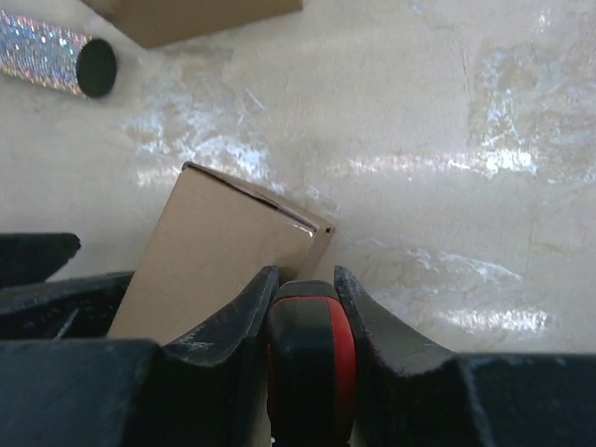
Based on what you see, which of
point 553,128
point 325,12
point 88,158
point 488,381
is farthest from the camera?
point 88,158

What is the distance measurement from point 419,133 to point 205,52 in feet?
0.49

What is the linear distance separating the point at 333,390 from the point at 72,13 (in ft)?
1.04

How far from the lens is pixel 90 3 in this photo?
20.9 cm

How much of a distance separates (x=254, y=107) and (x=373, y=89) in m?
0.08

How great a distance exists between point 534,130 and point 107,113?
0.909 feet

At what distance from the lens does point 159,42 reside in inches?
10.34

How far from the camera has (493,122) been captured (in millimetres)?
234

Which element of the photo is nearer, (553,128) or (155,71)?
(553,128)

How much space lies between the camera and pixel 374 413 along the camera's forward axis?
0.06 metres

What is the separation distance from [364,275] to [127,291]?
5.50 inches

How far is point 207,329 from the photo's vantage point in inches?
3.44

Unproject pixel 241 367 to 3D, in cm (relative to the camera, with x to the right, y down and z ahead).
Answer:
(-1.0, 2.6, 7.0)

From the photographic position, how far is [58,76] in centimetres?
24.6

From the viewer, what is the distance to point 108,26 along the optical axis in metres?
0.28

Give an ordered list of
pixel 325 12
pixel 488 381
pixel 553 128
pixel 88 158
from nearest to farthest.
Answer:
pixel 488 381 → pixel 553 128 → pixel 325 12 → pixel 88 158

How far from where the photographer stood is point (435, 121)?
24.0cm

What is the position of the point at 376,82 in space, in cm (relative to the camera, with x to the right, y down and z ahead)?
(4.9, -8.8, 24.6)

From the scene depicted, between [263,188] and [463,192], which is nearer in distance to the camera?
[463,192]

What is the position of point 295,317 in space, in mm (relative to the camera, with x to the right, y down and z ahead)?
(-1, 21, 88)

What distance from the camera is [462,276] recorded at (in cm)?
23.7

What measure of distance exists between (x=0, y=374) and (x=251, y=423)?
2.25 inches

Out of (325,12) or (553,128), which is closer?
(553,128)
